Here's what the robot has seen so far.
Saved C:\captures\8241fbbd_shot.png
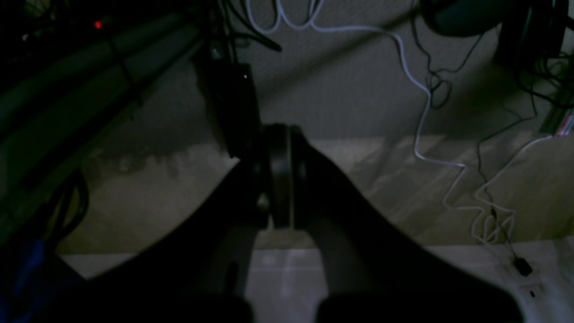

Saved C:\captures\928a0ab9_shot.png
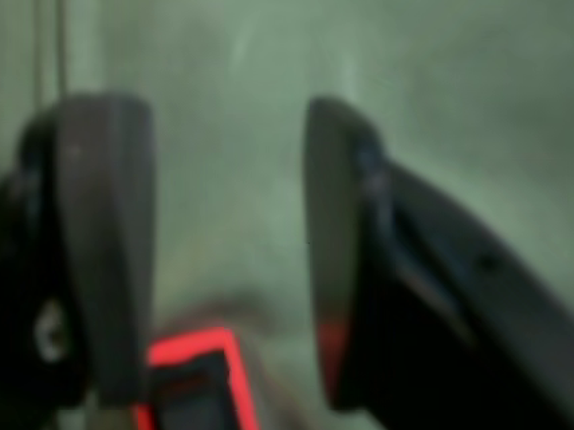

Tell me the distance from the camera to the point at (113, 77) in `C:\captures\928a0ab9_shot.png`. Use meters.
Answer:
0.184
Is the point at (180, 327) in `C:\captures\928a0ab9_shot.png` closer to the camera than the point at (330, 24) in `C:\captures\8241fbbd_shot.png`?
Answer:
yes
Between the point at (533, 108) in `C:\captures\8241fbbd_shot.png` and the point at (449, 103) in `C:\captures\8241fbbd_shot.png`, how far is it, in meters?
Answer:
0.250
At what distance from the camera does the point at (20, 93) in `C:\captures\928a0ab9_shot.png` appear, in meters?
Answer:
0.181
